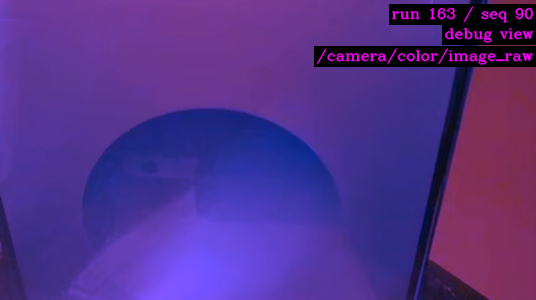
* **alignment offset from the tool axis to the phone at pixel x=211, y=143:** 0.1 centimetres to the left, then 3.6 centimetres up
